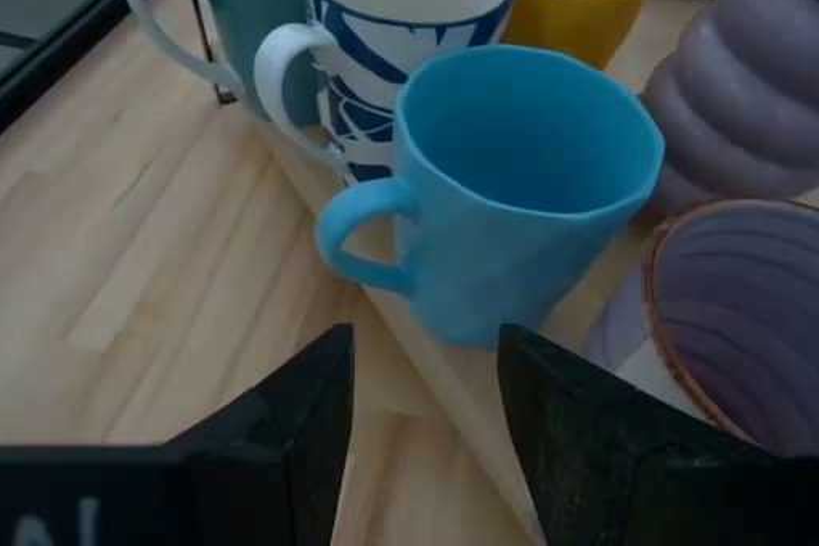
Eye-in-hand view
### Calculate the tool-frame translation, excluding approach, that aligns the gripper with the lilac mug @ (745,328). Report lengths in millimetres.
108 mm right, 23 mm down

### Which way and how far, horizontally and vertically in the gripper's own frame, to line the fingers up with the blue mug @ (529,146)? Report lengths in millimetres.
47 mm right, 27 mm up

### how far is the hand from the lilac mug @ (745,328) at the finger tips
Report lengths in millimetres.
124 mm

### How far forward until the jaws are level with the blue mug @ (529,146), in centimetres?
12.1 cm

